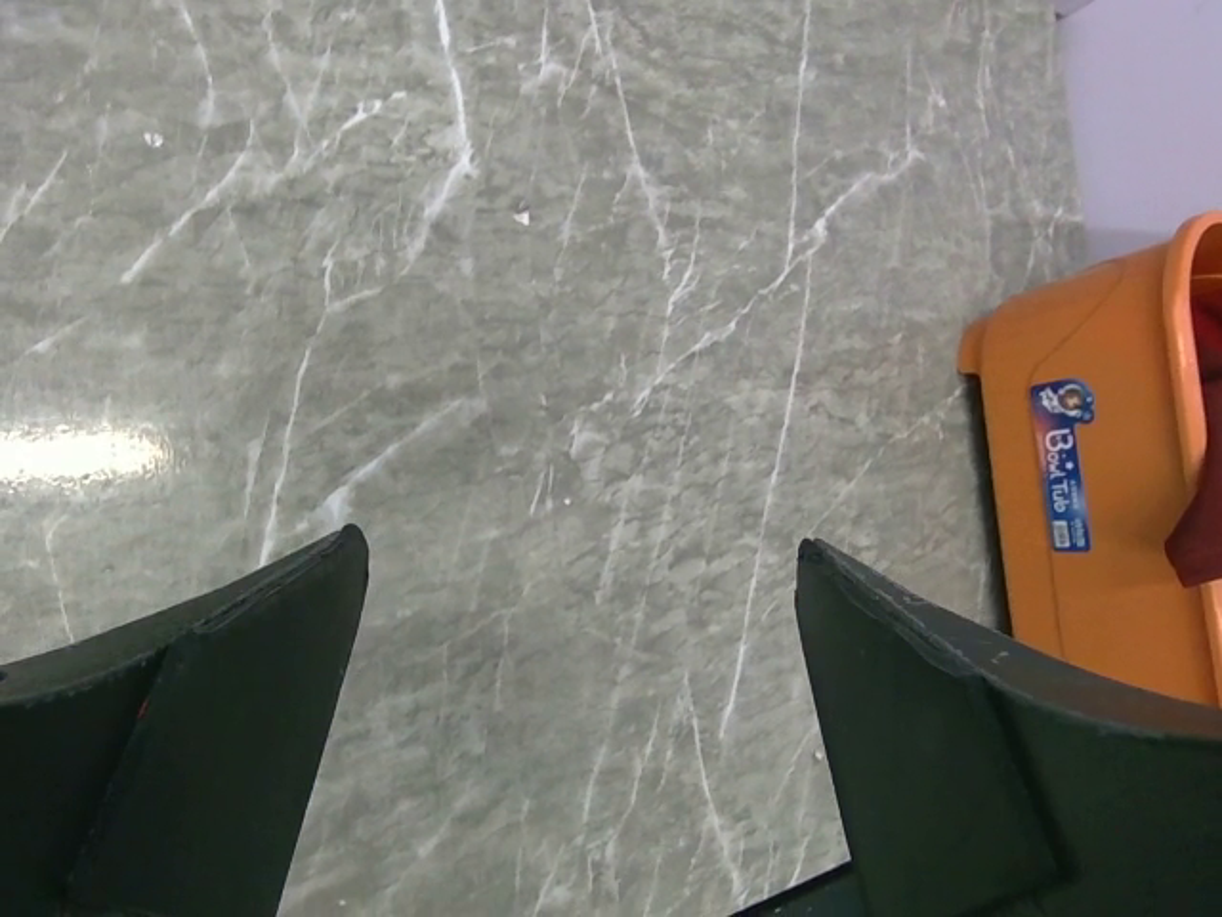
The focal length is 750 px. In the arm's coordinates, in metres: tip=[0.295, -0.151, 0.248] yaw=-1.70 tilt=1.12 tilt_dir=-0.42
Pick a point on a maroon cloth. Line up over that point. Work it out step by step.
Maroon cloth: pixel (1194, 545)
Where the gripper would land: (339, 565)
Error right in the picture ≈ 0.433 m
Error up in the picture ≈ 0.017 m
Picture right, in the arm's axes = (cos(yaw), sin(yaw)) = (cos(-1.70), sin(-1.70)) = (-0.129, -0.992)
Picture up, in the arm's axes = (-sin(yaw), cos(yaw)) = (0.992, -0.129)
Move = error right × picture right + error up × picture up = 0.433 × (-0.129, -0.992) + 0.017 × (0.992, -0.129) = (-0.039, -0.432) m
Target = tip + move = (0.295, -0.151) + (-0.039, -0.432) = (0.256, -0.583) m
Length of the move = √((-0.039)² + (-0.432)²) = 0.434 m
Lined up before moving (within 0.02 m)? 0.434 ≥ 0.02, so no
